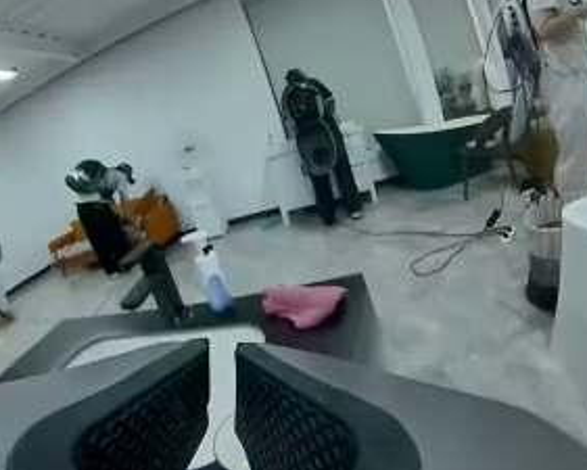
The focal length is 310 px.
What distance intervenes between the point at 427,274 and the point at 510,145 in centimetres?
152.3

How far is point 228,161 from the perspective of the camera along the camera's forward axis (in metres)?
3.594

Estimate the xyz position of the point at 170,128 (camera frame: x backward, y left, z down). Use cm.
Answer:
(-340.9, 144.8, -126.7)

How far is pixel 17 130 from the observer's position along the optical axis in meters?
3.262

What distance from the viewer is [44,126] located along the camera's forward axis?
10.745 ft

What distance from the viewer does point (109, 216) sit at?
285.9cm

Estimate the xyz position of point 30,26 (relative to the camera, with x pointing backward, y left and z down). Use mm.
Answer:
(-1970, 2520, -2036)

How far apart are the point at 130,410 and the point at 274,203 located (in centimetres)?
373.6

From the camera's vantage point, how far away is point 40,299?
284.3 cm

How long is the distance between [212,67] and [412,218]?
2.641m

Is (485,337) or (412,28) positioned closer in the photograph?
(485,337)

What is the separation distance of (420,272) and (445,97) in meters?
2.600

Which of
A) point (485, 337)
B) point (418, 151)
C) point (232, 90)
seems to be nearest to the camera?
point (485, 337)

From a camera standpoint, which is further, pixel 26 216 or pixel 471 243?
pixel 26 216

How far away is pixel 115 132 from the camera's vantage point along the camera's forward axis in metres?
3.381

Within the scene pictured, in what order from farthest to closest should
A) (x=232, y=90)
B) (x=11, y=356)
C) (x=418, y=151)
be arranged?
(x=232, y=90)
(x=418, y=151)
(x=11, y=356)

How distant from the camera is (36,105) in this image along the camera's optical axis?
3.165m

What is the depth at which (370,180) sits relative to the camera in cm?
319.3

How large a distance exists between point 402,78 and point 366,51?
0.513 meters

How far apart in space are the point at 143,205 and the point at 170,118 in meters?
1.116

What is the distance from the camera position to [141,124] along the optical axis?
3.366 meters

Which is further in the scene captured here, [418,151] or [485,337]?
[418,151]

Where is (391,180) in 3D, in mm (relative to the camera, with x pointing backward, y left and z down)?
(-3732, -1170, -615)
